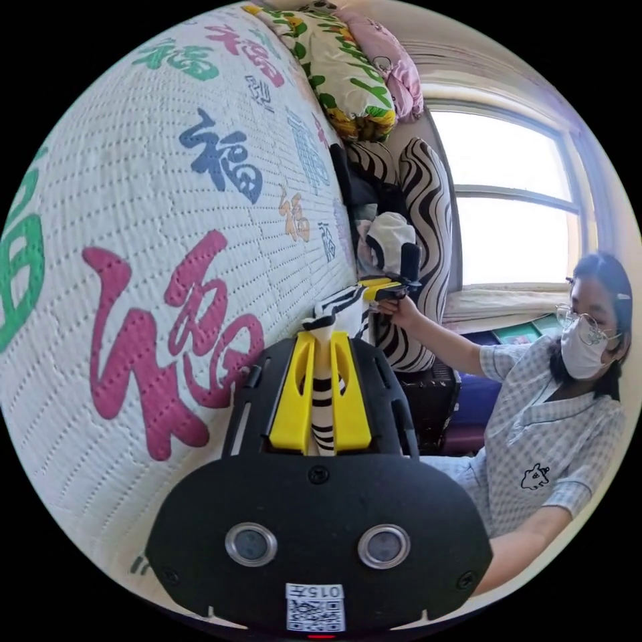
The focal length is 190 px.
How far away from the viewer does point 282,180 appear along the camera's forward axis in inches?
5.78

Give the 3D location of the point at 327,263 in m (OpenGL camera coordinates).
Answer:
(0.006, 0.087, -0.247)

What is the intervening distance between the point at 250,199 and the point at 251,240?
33mm

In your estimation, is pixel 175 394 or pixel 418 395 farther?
pixel 418 395

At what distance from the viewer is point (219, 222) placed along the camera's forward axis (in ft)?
0.290

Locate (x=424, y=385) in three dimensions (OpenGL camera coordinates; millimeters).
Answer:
(383, -217, -627)

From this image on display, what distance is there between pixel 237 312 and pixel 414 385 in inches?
27.68

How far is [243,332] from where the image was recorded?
0.107 meters

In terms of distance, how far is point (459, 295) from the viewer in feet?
2.875

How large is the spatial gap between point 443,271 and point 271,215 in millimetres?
602

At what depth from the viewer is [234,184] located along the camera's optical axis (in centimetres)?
9.4

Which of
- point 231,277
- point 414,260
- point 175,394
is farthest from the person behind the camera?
point 414,260

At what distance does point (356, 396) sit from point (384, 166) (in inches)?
32.93

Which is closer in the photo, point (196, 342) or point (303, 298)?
point (196, 342)

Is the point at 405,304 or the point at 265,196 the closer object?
the point at 265,196

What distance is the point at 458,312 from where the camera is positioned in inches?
32.83

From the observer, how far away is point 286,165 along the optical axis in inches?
5.99

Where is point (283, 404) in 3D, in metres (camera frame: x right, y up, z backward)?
(-0.017, -0.032, -0.074)

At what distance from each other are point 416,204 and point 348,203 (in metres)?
0.305

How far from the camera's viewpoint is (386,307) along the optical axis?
0.402 m

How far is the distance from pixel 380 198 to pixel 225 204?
1.725ft

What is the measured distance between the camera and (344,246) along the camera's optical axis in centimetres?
33.8

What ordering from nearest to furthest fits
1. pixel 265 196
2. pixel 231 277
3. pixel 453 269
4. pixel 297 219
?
pixel 231 277 → pixel 265 196 → pixel 297 219 → pixel 453 269
